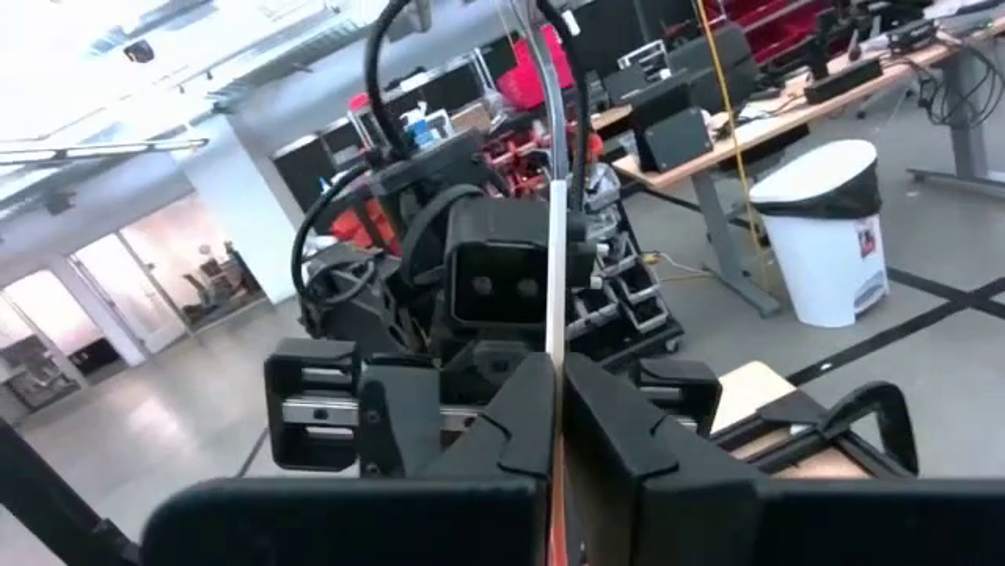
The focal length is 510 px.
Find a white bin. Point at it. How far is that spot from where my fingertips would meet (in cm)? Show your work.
Where the fingertips would meet: pixel (554, 372), depth ≈ 10.9 cm
White bin: pixel (814, 202), depth ≈ 172.5 cm
Ahead = object depth − fingertip depth = 172.5 − 10.9 = 161.6 cm
Right of the fingertips ≈ 104.9 cm
Down from the fingertips ≈ -30.7 cm
Distance = √(ahead² + right² + down²) = √(161.6² + 104.9² + (-30.7)²) = 195.1 cm
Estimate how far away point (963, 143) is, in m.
2.33
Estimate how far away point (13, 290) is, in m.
4.38
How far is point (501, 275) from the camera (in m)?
0.21
